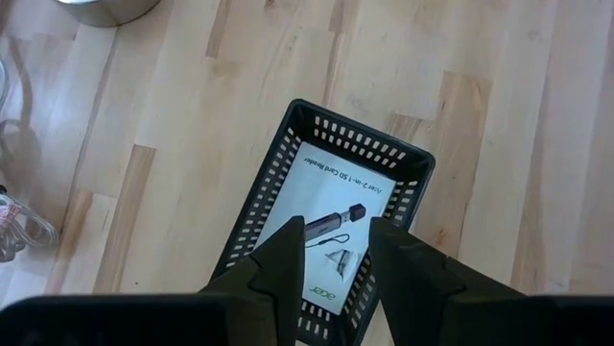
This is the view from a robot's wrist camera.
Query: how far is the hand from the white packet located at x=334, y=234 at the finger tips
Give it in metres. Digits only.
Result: 0.140
